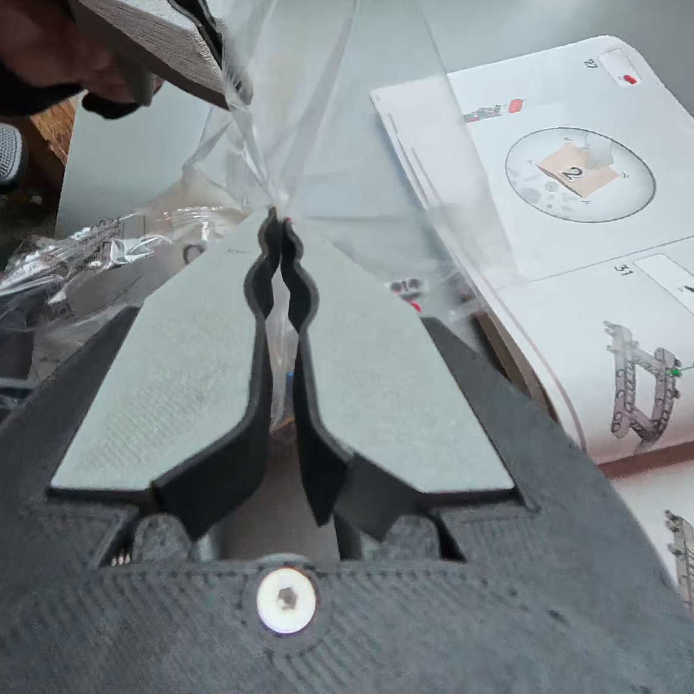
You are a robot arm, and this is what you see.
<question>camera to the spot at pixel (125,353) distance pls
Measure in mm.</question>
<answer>Somewhere near 83 millimeters.</answer>
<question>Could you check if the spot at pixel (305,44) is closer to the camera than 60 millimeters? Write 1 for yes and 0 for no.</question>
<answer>0</answer>
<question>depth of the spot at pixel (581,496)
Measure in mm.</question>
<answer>The spot at pixel (581,496) sits about 73 millimeters away.</answer>
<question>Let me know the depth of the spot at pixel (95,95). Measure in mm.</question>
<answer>Approximately 224 millimeters.</answer>
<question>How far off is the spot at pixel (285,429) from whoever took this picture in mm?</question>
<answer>Looks like 260 millimeters.</answer>
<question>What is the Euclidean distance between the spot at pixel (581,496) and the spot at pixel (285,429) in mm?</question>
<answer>Approximately 199 millimeters.</answer>
